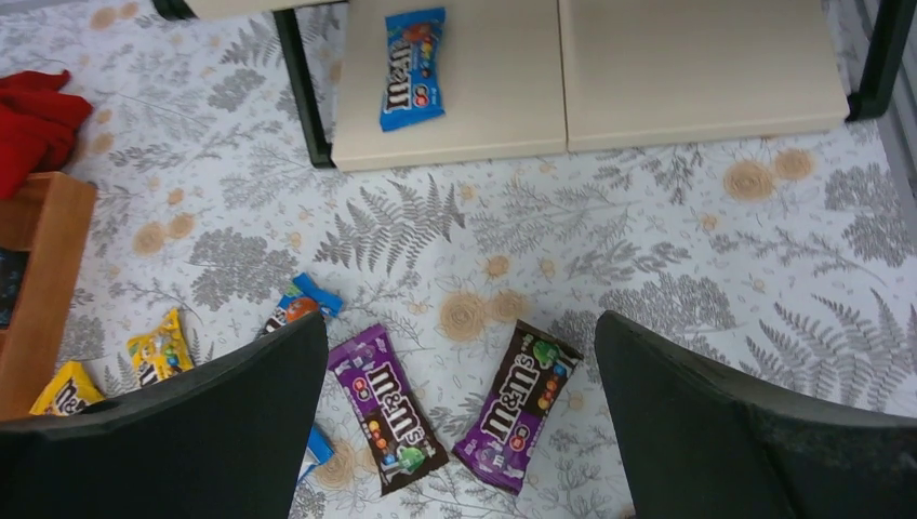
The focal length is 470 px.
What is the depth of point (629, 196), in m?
0.43
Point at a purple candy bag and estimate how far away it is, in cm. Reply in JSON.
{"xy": [494, 448], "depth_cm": 36.9}
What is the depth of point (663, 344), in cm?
11.2
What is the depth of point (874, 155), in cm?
39.6
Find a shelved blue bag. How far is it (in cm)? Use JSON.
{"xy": [412, 97], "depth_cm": 44.2}
